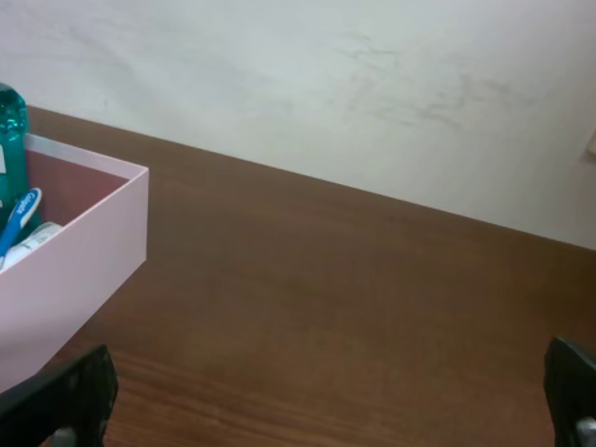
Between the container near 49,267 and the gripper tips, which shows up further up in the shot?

the container near 49,267

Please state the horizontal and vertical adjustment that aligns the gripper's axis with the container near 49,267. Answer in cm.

left 15.9 centimetres and down 6.0 centimetres

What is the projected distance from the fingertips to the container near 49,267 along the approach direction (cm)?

13.8 centimetres

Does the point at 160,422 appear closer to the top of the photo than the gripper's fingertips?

no

